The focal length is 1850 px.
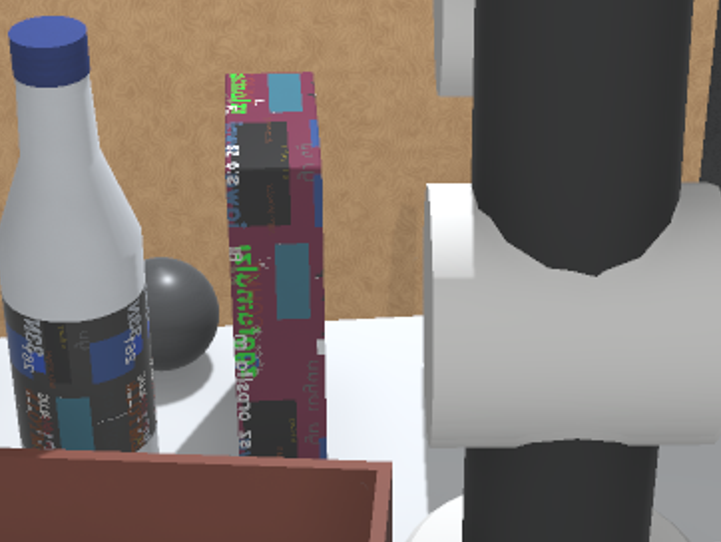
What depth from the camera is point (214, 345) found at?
37.64 inches

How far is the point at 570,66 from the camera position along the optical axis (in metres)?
0.61

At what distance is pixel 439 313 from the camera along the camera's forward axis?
639 mm

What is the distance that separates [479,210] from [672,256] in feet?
0.23

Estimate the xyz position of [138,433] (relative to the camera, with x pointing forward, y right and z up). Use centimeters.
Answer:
(81.2, -9.7, -7.1)

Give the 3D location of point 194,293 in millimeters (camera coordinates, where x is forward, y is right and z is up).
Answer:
(910, -81, -11)

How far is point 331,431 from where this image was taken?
893 millimetres

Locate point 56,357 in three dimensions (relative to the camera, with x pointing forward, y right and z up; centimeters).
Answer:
(77.6, -12.6, -3.6)

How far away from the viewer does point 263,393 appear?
0.83 metres

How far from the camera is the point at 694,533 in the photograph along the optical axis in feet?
2.71

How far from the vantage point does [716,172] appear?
8.799 feet

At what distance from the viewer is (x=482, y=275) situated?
2.100 feet

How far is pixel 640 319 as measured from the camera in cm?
63.9
